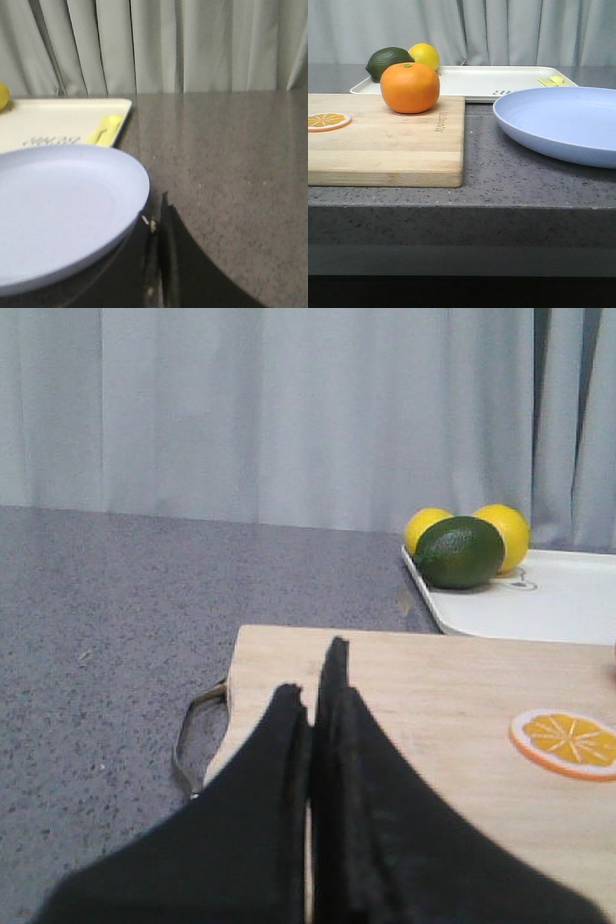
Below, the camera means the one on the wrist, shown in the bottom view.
Q1. Which lies at the greater depth: the spot at (405, 798) or the spot at (518, 535)?
A1. spot at (518, 535)

Q2. Checking: how far is the spot at (518, 535) from the spot at (331, 901) in cm?
A2. 57.0

Q3. Give me the depth of the spot at (422, 675). Answer in cm.
A3. 36.7

Q4. How far back from the lens is the spot at (331, 901) in cm?
A4. 7.8

Q5. Say the depth of the spot at (114, 405). Answer in cm.
A5. 70.6

